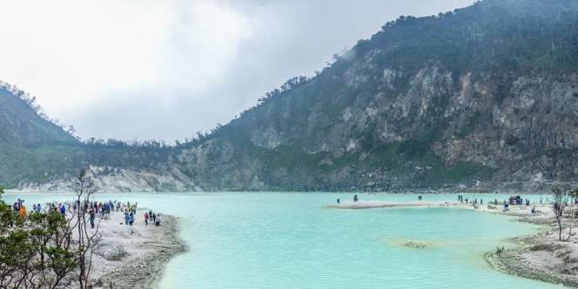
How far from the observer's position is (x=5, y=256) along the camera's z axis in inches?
672

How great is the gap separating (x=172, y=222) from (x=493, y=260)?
4472cm

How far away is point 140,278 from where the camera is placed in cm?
2930

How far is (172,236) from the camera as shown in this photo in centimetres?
4975

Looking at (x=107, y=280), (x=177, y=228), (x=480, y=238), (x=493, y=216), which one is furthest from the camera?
(x=493, y=216)

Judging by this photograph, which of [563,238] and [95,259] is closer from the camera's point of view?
[95,259]

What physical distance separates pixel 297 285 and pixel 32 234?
15877mm

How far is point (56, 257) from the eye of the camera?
17625 millimetres

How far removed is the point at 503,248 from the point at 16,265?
1413 inches

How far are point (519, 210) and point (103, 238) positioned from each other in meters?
67.7

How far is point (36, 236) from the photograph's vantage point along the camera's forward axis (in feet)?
67.1

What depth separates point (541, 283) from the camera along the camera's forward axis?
27.3 m

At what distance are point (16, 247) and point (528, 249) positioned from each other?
117 feet

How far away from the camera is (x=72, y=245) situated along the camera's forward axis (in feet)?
105

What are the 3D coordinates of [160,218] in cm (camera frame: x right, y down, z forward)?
(-1922, 1114, 6731)

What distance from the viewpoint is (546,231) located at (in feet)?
148

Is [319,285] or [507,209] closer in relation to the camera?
[319,285]

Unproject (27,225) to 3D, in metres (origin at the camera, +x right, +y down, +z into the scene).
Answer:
(-12.34, 3.84, 21.20)

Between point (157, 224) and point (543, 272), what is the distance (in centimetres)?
4346

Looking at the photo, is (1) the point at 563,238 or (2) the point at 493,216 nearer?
(1) the point at 563,238

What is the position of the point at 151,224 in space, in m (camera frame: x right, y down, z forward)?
(-18.10, 10.45, 58.97)

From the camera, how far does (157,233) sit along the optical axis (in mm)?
50125

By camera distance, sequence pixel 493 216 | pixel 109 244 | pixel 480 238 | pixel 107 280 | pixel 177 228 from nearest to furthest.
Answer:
1. pixel 107 280
2. pixel 109 244
3. pixel 480 238
4. pixel 177 228
5. pixel 493 216
